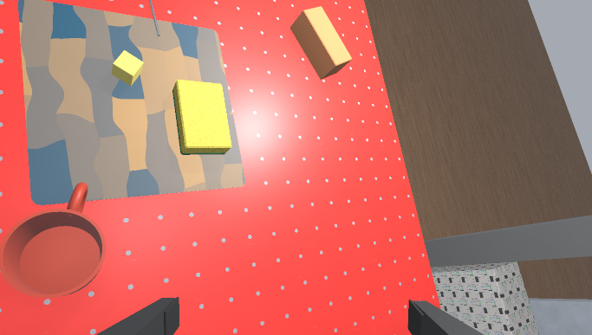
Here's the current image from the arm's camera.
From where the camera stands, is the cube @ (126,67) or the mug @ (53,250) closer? the mug
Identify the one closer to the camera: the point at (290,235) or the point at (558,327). the point at (290,235)
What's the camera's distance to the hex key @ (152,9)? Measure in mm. 507 mm
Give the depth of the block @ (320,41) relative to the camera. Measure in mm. 610 mm
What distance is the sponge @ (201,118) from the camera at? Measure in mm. 464 mm
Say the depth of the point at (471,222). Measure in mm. 2291 mm
